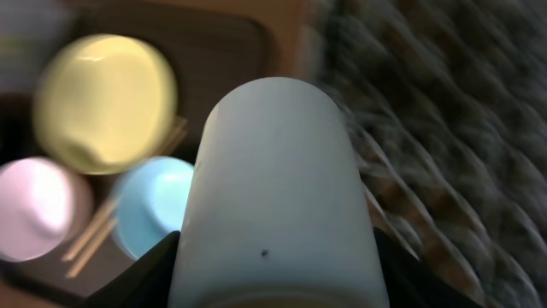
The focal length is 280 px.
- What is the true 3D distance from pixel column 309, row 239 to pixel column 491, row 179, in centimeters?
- Straight line: 32.6 centimeters.
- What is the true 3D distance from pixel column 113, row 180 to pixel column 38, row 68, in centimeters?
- Straight line: 20.5 centimeters.
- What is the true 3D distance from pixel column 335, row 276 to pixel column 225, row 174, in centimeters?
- Straight line: 4.0 centimeters.
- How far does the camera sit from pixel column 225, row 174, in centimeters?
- Close to 8.2 centimeters.
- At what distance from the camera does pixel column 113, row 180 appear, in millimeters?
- Close to 366 millimeters.
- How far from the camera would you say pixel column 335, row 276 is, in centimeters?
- Close to 6.4 centimeters.
